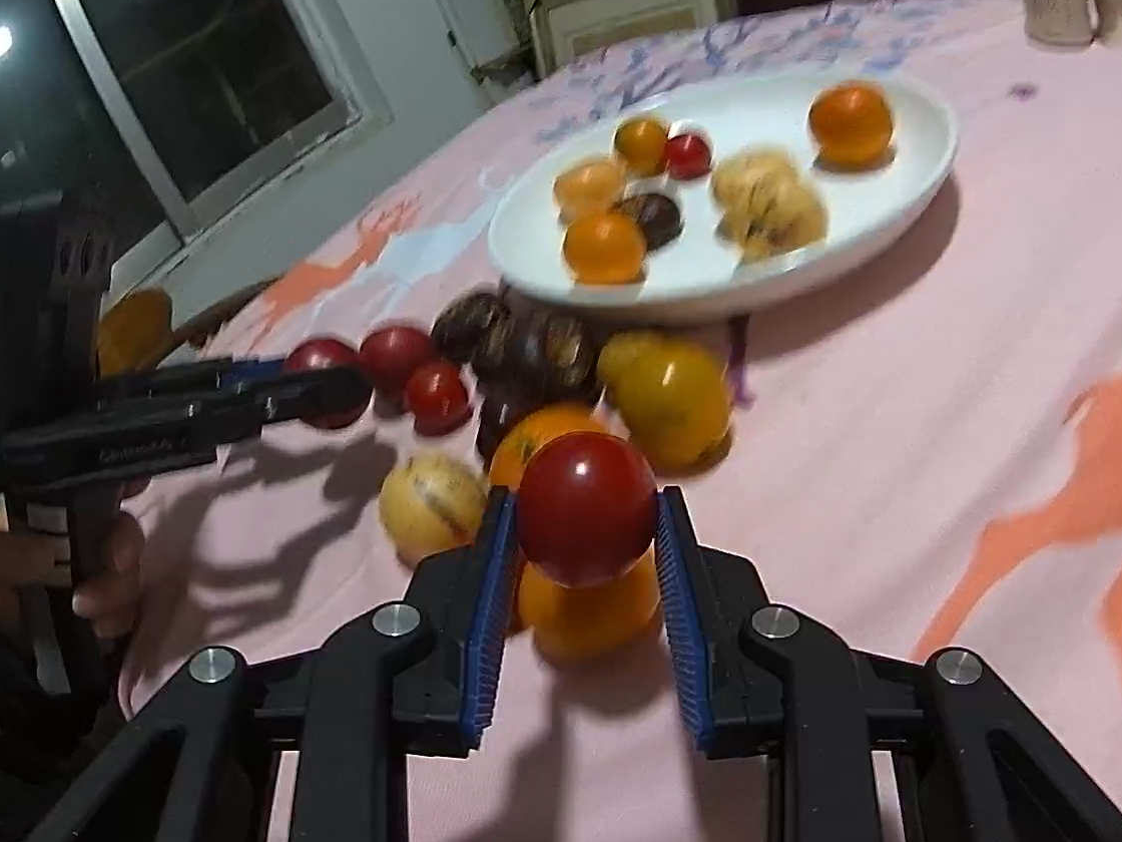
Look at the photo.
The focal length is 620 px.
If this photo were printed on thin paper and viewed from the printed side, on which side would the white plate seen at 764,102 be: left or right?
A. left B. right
B. right
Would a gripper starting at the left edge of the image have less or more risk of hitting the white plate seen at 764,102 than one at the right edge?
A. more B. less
B. less
